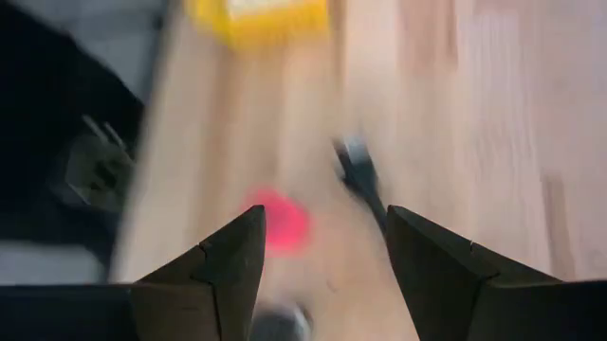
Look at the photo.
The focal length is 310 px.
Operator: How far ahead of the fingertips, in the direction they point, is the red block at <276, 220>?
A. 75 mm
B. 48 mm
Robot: A
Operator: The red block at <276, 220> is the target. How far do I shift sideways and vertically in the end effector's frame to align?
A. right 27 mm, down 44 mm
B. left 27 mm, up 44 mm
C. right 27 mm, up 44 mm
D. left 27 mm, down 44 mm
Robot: D
